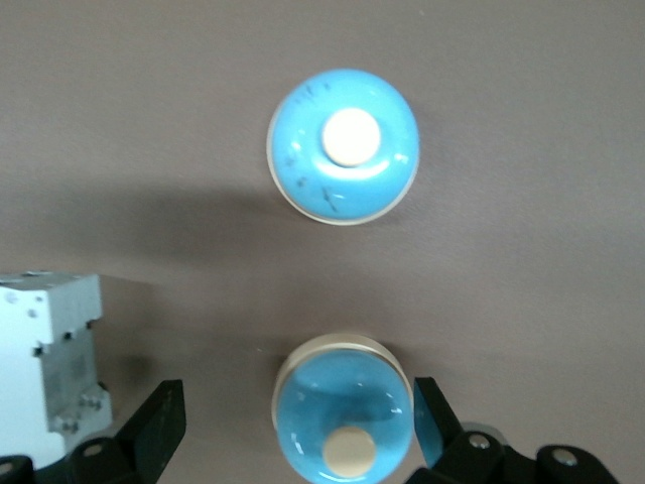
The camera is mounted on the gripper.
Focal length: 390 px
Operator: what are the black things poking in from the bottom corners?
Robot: the gripper's fingers
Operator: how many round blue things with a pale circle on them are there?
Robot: there are two of them.
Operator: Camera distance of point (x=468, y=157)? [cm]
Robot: Somewhere near 17.6 cm.
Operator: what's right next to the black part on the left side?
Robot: a white boxy device
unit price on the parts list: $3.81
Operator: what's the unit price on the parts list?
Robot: the unit price is $3.81.
